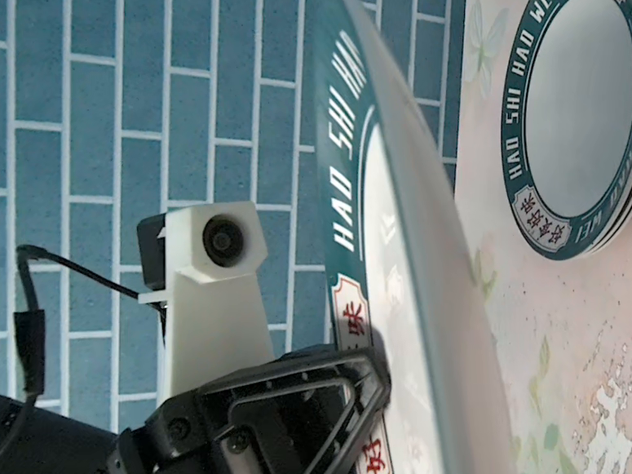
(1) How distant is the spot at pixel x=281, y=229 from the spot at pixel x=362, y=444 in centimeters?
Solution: Taking depth into account, the spot at pixel x=362, y=444 and the spot at pixel x=281, y=229 are 47.0 cm apart.
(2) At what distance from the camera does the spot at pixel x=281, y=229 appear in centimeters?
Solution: Along the camera's viewing axis, the spot at pixel x=281, y=229 is 66.3 cm out.
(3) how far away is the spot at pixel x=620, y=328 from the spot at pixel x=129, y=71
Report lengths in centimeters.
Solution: The distance from the spot at pixel x=129, y=71 to the spot at pixel x=620, y=328 is 52.8 cm.
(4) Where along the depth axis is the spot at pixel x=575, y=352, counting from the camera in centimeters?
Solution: The spot at pixel x=575, y=352 appears at a camera distance of 34.5 cm.
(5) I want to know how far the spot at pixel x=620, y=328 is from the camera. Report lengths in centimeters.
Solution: Looking through the camera, the spot at pixel x=620, y=328 is about 29.3 cm away.
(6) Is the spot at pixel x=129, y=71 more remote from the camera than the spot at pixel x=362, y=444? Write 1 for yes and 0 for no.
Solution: 1
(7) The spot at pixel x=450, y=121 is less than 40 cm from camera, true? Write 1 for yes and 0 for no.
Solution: 0
